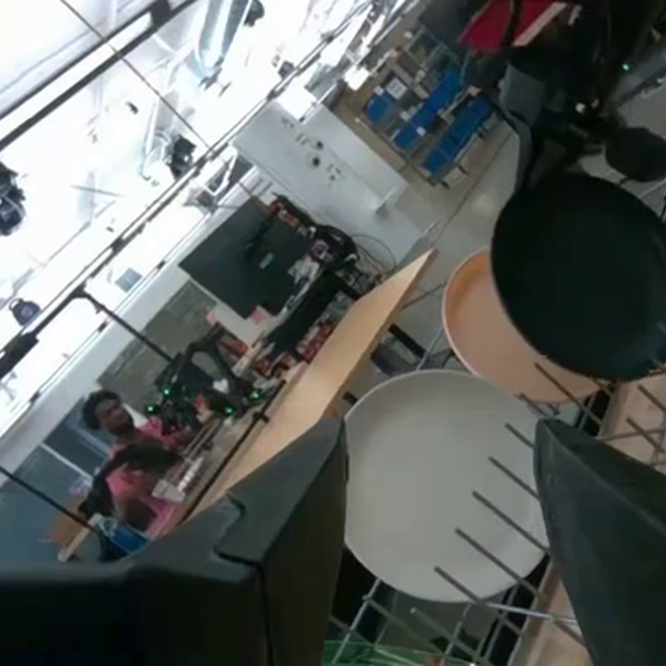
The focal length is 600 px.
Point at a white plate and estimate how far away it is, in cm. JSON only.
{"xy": [428, 485], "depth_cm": 49.9}
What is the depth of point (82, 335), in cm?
322.6
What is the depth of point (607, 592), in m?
0.08
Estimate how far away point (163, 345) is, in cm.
334.9
